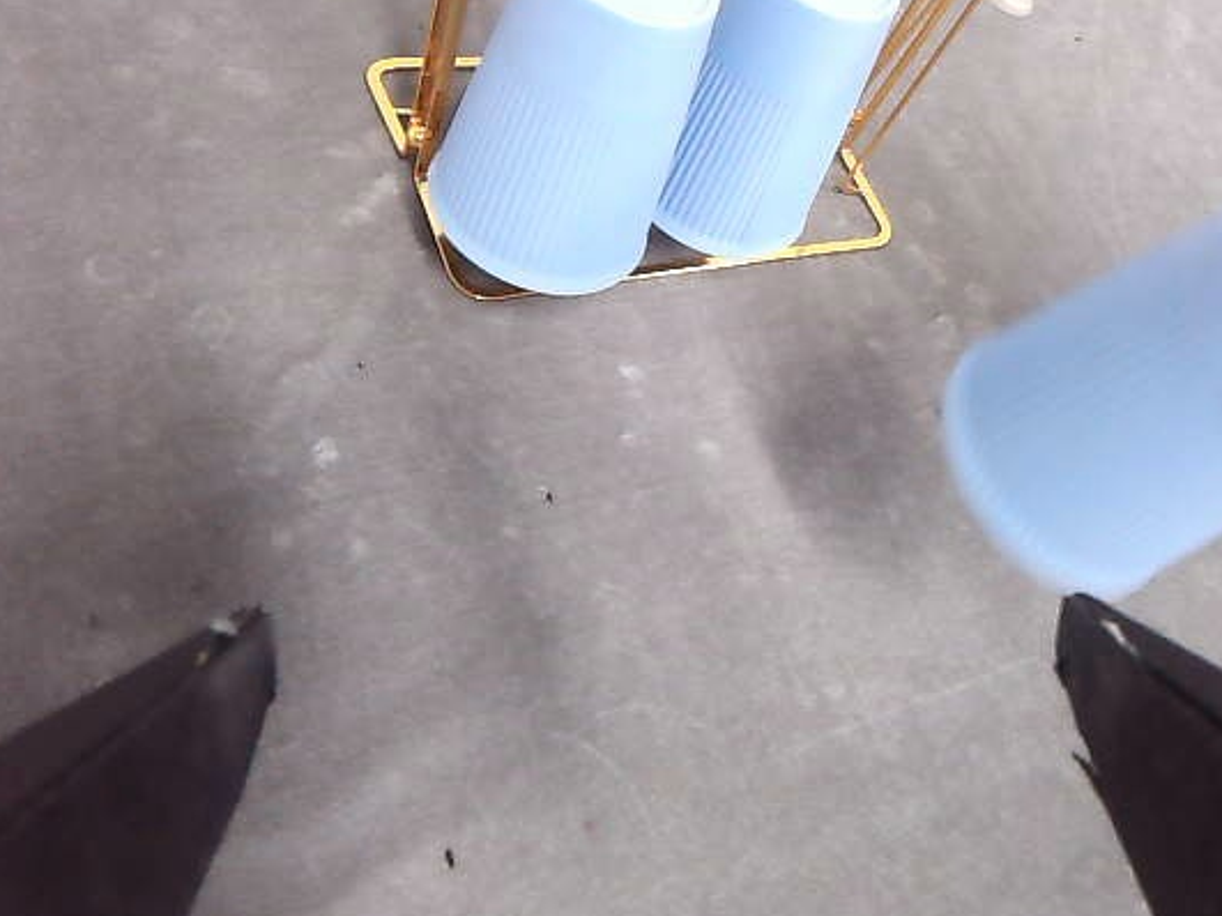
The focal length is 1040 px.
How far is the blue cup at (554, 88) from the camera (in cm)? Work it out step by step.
Actual size ≈ 6.7 cm
Edge pixels: (484, 56), (676, 145)
Size in pixels = sqrt((676 - 484)^2 + (145 - 56)^2) = 212 px
Distance = focal length * actual size / size in pixels = 1040 * 6.7 / 212 = 32.9 cm
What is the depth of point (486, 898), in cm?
30.2
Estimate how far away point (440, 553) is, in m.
0.351
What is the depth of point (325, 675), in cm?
31.8
